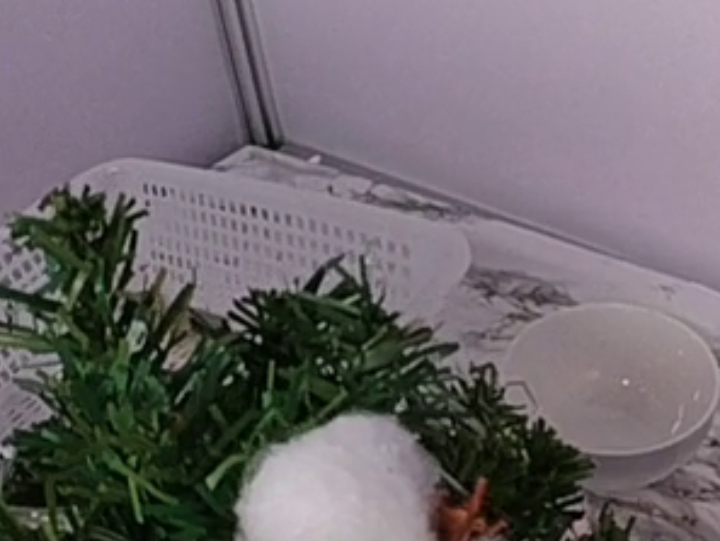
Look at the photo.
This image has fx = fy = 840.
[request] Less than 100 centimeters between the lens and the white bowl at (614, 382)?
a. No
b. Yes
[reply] b. Yes
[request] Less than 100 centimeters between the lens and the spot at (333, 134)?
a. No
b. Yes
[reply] b. Yes
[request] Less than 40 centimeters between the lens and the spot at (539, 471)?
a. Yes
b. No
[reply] a. Yes
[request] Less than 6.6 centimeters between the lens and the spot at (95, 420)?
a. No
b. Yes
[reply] a. No
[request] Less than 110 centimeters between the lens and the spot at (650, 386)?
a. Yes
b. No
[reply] a. Yes
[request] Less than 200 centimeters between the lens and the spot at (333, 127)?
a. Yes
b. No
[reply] a. Yes
